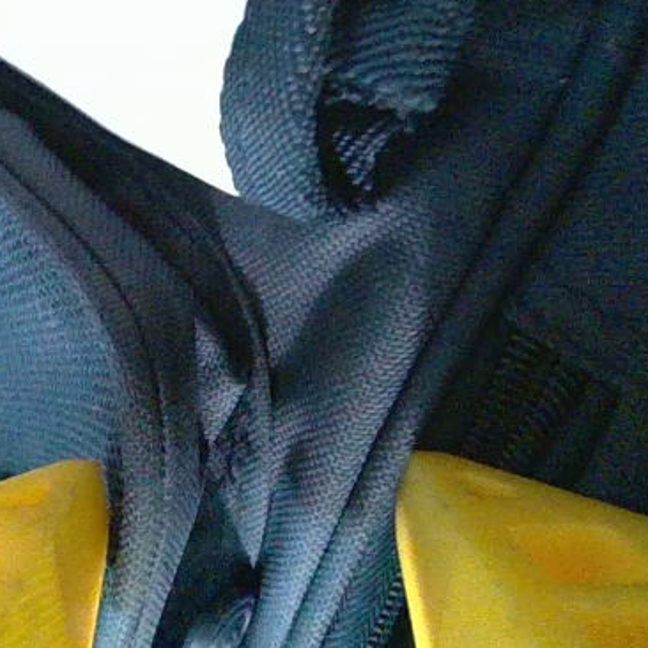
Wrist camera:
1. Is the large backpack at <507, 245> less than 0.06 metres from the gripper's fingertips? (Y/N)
Y
